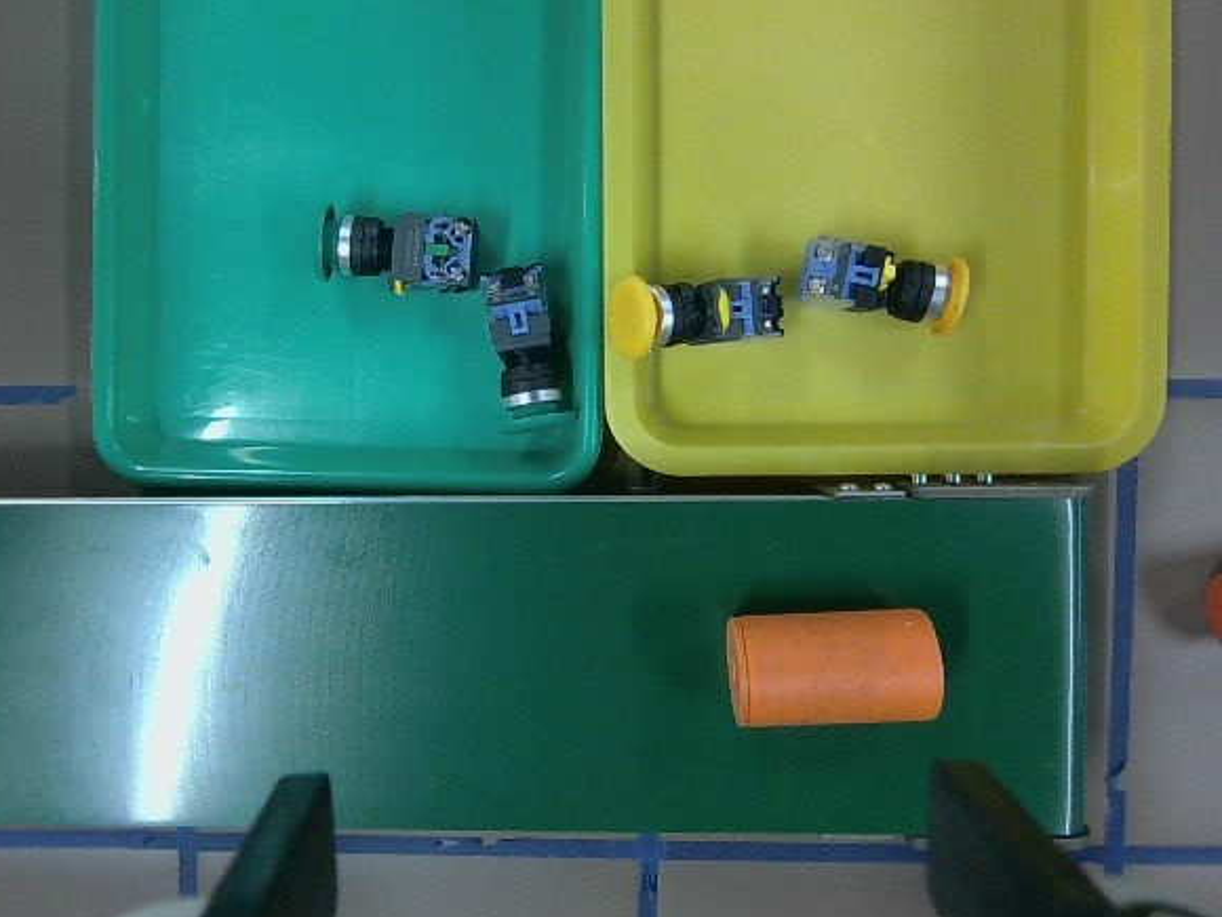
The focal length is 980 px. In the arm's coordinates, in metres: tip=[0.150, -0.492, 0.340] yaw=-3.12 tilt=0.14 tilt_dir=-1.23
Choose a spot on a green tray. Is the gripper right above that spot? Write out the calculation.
Green tray: pixel (386, 72)
Going straight down, the gripper lands at: (609, 579)
Error right in the image ≈ -0.107 m
Error up in the image ≈ 0.251 m
Image right, in the arm's axes = (cos(yaw), sin(yaw)) = (cos(-3.12), sin(-3.12)) = (-1.000, -0.022)
Image up, in the arm's axes = (-sin(yaw), cos(yaw)) = (0.022, -1.000)
Move = error right × image right + error up × image up = -0.107 × (-1.000, -0.022) + 0.251 × (0.022, -1.000) = (0.113, -0.249) m
New position = tip + move = (0.150, -0.492) + (0.113, -0.249) = (0.263, -0.741) m
Length of the move = √(0.113² + (-0.249)²) = 0.273 m
Lined up (within 0.02 m)? 0.273 ≥ 0.02, so no
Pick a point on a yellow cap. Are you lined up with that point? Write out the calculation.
Yellow cap: pixel (635, 310)
Going straight down, the gripper lands at: (609, 579)
Error right in the image ≈ 0.015 m
Error up in the image ≈ 0.121 m
Image right, in the arm's axes = (cos(yaw), sin(yaw)) = (cos(-3.12), sin(-3.12)) = (-1.000, -0.022)
Image up, in the arm's axes = (-sin(yaw), cos(yaw)) = (0.022, -1.000)
Move = error right × image right + error up × image up = 0.015 × (-1.000, -0.022) + 0.121 × (0.022, -1.000) = (-0.012, -0.121) m
New position = tip + move = (0.150, -0.492) + (-0.012, -0.121) = (0.138, -0.613) m
Length of the move = √((-0.012)² + (-0.121)²) = 0.122 m
Lined up (within 0.02 m)? 0.122 ≥ 0.02, so no
